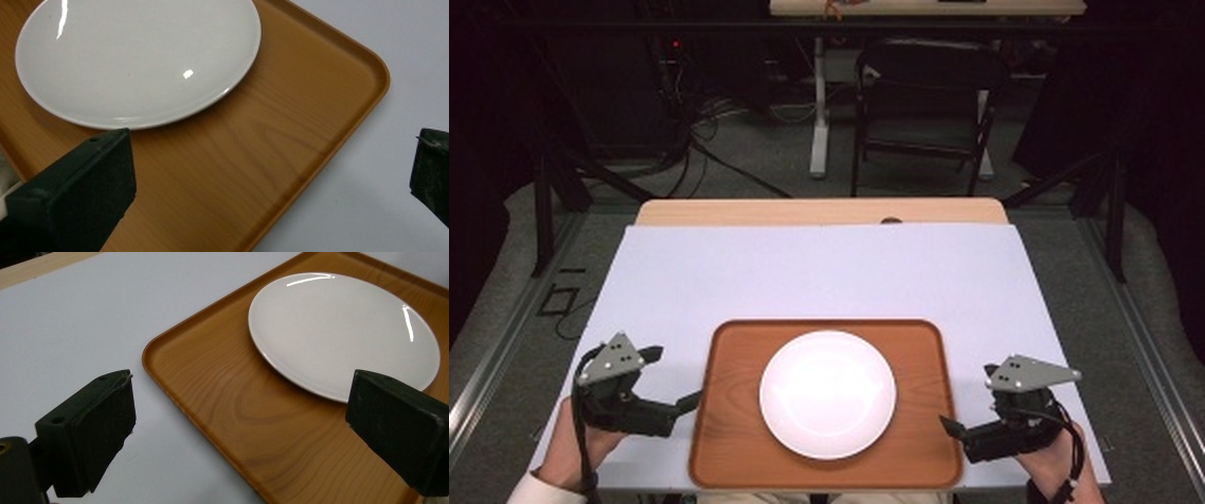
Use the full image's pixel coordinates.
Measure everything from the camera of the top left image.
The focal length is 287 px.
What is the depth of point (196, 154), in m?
0.21
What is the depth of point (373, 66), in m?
0.25
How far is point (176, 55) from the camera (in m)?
0.25
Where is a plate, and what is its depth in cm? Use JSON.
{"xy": [141, 42], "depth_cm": 26.2}
